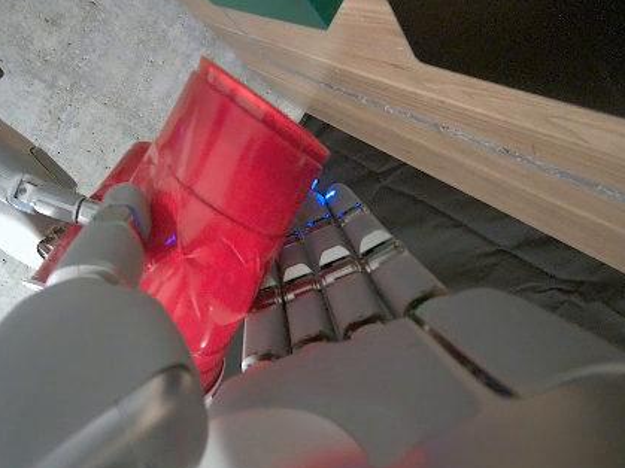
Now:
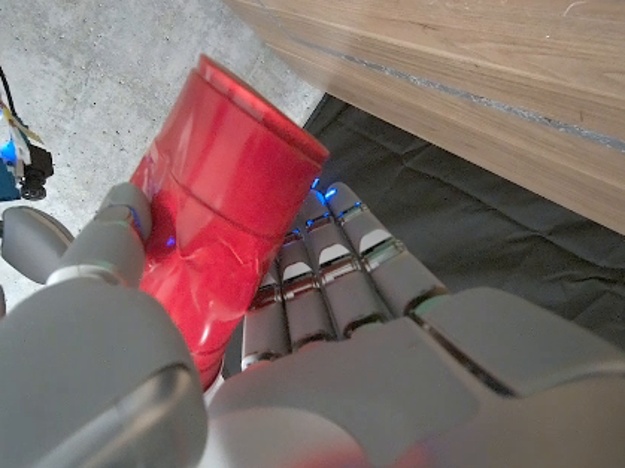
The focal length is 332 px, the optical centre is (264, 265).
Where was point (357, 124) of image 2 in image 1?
[336, 143]
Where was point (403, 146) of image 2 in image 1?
[380, 165]
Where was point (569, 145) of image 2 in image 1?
[525, 172]
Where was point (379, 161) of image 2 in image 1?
[358, 179]
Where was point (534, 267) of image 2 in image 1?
[502, 279]
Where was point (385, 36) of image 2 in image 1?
[361, 71]
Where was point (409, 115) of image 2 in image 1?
[384, 138]
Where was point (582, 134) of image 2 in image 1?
[536, 164]
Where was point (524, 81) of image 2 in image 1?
[484, 118]
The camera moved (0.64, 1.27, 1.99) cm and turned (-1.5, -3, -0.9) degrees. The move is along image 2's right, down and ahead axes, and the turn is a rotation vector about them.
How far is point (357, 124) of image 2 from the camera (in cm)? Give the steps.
In image 1: (336, 143)
Lens distortion: small, but non-square pixels can throw off triangulation
Depth by eye ≈ 86.2 cm
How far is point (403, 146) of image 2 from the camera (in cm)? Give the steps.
In image 1: (380, 165)
Lens distortion: small, but non-square pixels can throw off triangulation
Depth by eye ≈ 75.9 cm
